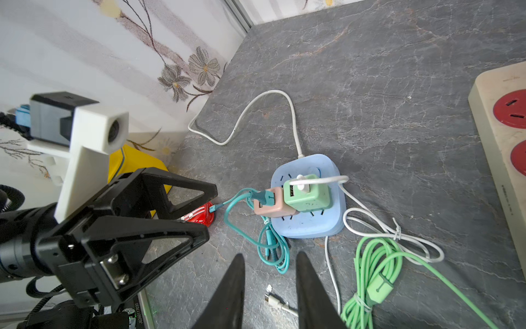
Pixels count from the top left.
(1) Without moving the gripper, would the pink charger need to be moved left to get in line with it? (Y/N)
Solution: Y.
(2) If the goal is alignment with the green adapter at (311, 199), is the correct sideways move for the gripper right or left?
Solution: Right.
